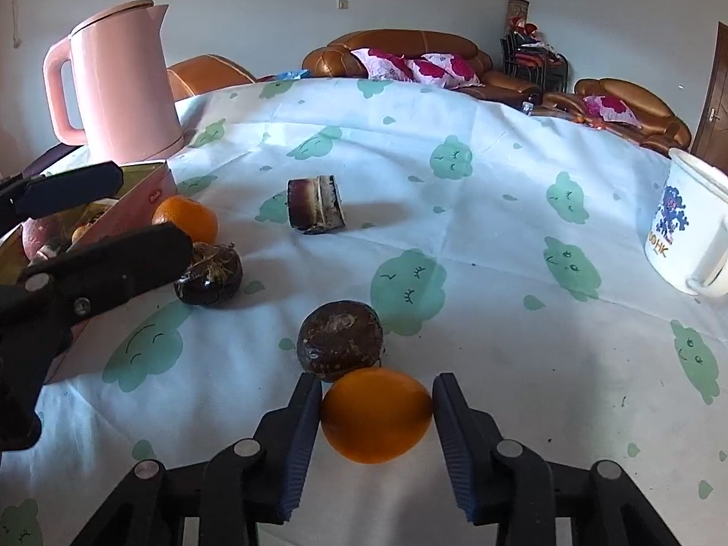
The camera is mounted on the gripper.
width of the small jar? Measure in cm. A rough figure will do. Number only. 4
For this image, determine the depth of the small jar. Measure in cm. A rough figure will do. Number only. 22
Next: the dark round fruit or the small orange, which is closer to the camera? small orange
